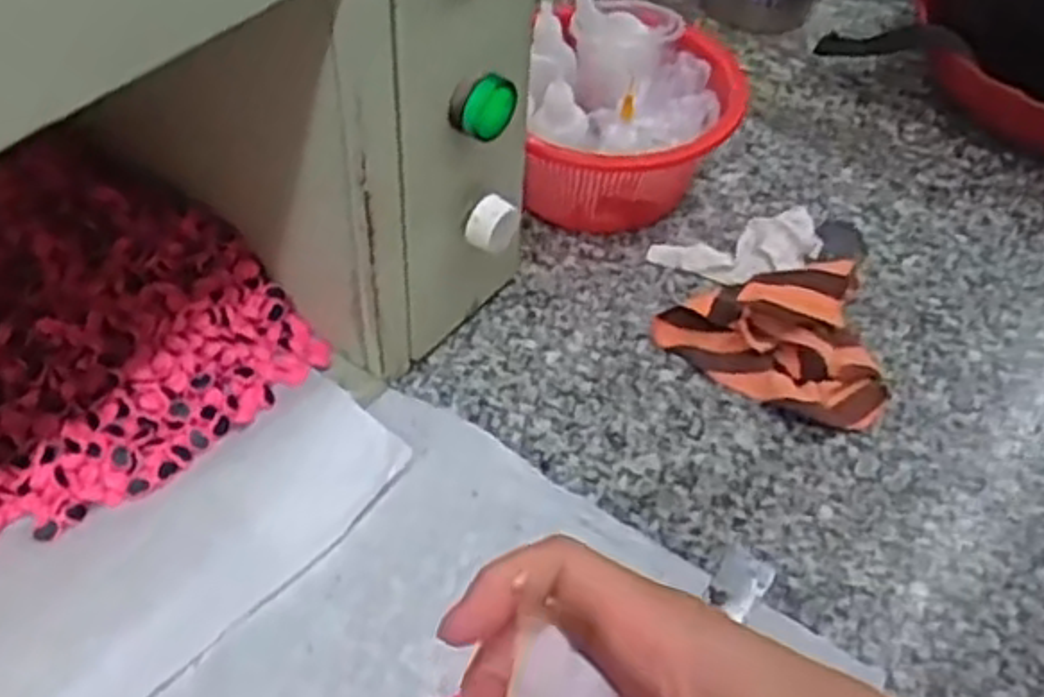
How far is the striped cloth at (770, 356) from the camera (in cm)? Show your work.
Opposite edges: (651, 341), (863, 342)
Physical span ≈ 10.7 cm
Apparent span = √((863 - 651)² + (342 - 341)²) = 212 px
Focal length ≈ 1030 px
Distance from the camera = focal length × physical span / apparent span = 1030 × 10.7 / 212 = 52.0 cm
